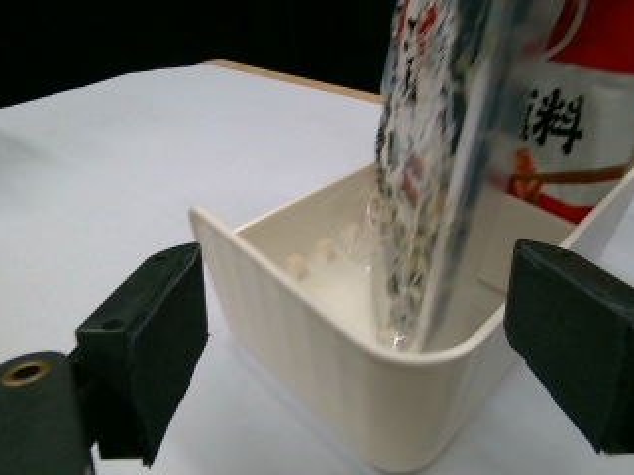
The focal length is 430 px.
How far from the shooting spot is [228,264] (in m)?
0.183

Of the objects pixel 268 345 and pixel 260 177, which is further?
pixel 260 177

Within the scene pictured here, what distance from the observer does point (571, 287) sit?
78 millimetres

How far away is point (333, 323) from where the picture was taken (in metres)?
0.137

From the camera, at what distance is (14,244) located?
0.321 meters

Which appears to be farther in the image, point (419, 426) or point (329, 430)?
point (329, 430)

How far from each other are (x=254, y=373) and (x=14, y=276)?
193mm

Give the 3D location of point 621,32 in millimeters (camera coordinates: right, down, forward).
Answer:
(119, -80, 167)

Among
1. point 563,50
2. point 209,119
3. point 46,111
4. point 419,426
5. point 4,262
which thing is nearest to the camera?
point 419,426

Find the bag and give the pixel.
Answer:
(434, 179)

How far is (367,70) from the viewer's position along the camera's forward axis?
1673 millimetres

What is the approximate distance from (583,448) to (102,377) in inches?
8.05

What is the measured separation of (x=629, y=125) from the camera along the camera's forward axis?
0.175 m

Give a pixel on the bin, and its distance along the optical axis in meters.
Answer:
[296, 297], 0.149 meters

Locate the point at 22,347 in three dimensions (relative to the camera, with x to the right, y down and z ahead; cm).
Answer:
(-16.5, 6.2, 24.1)

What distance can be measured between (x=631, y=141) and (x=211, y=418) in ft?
0.721

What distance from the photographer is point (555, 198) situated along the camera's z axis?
0.207 m

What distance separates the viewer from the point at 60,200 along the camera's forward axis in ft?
1.212

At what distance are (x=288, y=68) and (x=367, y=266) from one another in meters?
1.596
